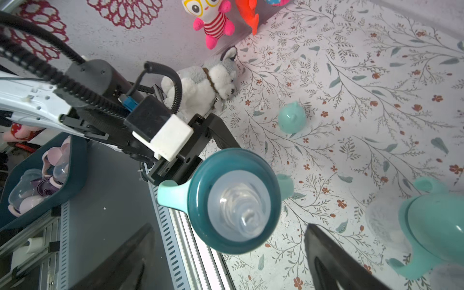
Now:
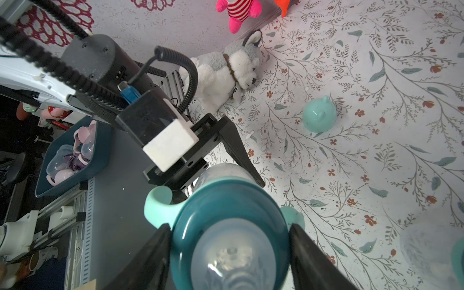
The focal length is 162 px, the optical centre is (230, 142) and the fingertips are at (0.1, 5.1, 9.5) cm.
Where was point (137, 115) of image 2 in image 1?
[141, 116]
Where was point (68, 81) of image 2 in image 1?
[77, 94]
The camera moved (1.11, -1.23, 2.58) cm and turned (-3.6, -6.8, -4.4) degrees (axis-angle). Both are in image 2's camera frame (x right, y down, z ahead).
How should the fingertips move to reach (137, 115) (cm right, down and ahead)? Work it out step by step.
Match in image 1: (141, 116)
Lens distortion: small
Corrected for the turn = (141, 116) rotated by (3.6, 6.8, 4.4) degrees = (166, 101)
Shift in x = 166 - 137 = 29 px
Pixels from centre = 166 - 230 = -64 px
Depth = (focal length × move right - pixels from centre × move ahead) / shift = (162 × 1.11 - (-64) × 2.58) / 29 = (179.82 - (-165.12)) / 29 = 344.94 / 29 = 11.9 cm
Right of the camera ≈ -6.8 cm
Down from the camera ≈ -1.8 cm
From the fingertips = (right, down, depth) - fingertips = (-6.8, -1.8, 11.9) - (0.1, 5.1, 9.5) = (-6.9, -6.9, 2.4) cm
Between the fingers? no
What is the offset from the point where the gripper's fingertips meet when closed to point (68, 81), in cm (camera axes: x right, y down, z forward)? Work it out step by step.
Match in image 1: (77, 94)
Lens distortion: small
Corrected for the turn = (77, 94) rotated by (3.6, 6.8, 4.4) degrees = (111, 78)
Shift in x = 111 - 68 = 43 px
Pixels from centre = 111 - 230 = -119 px
Depth = (focal length × move right - pixels from centre × move ahead) / shift = (162 × 1.11 - (-119) × 2.58) / 43 = (179.82 - (-307.02)) / 43 = 486.84 / 43 = 11.3 cm
Right of the camera ≈ -11.3 cm
Down from the camera ≈ -3.9 cm
From the fingertips = (right, down, depth) - fingertips = (-11.3, -3.9, 11.3) - (0.1, 5.1, 9.5) = (-11.4, -9.0, 1.8) cm
Between the fingers? no
